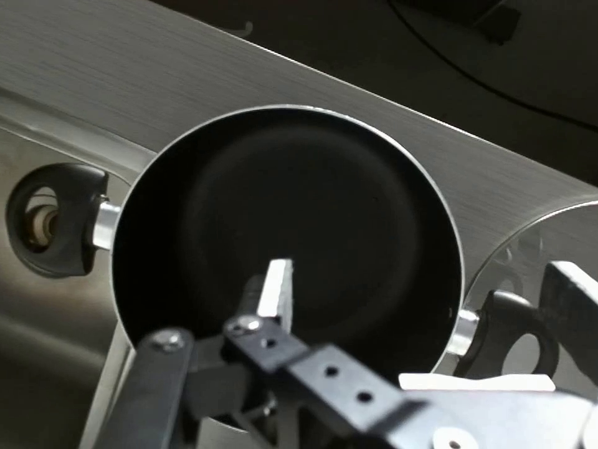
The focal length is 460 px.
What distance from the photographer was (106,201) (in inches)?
12.95

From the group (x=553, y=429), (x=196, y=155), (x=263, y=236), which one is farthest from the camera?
(x=263, y=236)

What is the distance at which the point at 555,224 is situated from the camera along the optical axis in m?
0.384

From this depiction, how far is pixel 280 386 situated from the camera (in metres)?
0.098

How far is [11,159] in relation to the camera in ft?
1.993

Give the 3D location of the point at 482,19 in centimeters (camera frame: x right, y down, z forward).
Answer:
(48.1, -53.9, 117.3)

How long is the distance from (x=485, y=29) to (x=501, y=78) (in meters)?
0.135

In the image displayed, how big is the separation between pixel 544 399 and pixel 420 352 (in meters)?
0.264

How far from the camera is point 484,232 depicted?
0.395 metres

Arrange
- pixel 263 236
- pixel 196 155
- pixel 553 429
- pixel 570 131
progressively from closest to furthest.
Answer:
pixel 553 429 → pixel 196 155 → pixel 263 236 → pixel 570 131

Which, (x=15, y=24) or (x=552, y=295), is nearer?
(x=552, y=295)

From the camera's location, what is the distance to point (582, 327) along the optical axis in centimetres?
12.9

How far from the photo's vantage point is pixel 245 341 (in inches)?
4.35

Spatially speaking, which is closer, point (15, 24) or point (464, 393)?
point (464, 393)

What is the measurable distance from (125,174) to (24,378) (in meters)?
0.393

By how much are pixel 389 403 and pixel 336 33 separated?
4.191ft

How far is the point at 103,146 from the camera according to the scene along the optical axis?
0.411m

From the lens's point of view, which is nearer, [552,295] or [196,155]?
[552,295]

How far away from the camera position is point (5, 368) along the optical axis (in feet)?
2.097

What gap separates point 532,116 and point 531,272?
0.979 metres

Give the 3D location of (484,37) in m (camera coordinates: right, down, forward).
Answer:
(0.493, -0.497, 1.185)

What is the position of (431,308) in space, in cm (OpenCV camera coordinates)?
(10.3, 6.6, 34.9)

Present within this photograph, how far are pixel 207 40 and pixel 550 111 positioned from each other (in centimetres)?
113.2
